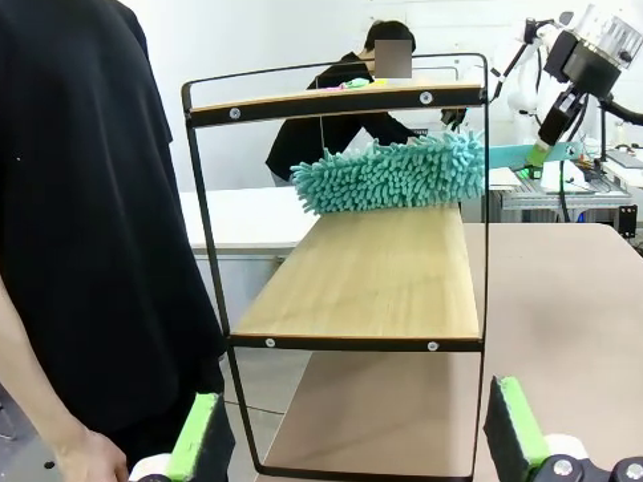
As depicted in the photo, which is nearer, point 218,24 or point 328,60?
point 218,24

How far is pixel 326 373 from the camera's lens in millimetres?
589

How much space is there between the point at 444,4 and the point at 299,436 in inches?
131.52

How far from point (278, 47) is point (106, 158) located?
317.8 centimetres

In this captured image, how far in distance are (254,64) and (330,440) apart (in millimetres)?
2841

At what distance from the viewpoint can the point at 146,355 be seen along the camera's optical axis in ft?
1.842

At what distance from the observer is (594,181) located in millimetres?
1880

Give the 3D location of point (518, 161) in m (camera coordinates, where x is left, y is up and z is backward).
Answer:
(-0.262, 0.109, -0.597)

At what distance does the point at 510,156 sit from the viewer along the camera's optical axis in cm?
59.6

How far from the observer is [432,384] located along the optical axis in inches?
21.40

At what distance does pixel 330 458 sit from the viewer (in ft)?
1.451

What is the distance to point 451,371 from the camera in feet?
1.857

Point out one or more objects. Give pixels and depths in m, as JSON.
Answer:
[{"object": "black T-shirt", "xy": [41, 181], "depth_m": 0.443}, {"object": "duster", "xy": [392, 173], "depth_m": 0.669}]

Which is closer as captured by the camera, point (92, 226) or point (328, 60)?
point (92, 226)

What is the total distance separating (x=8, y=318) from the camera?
0.410 metres

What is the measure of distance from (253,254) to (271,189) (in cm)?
59.2

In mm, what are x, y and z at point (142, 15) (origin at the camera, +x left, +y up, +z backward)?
(721, 920, -1710)

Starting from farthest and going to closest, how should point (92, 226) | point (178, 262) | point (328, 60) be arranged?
point (328, 60)
point (178, 262)
point (92, 226)
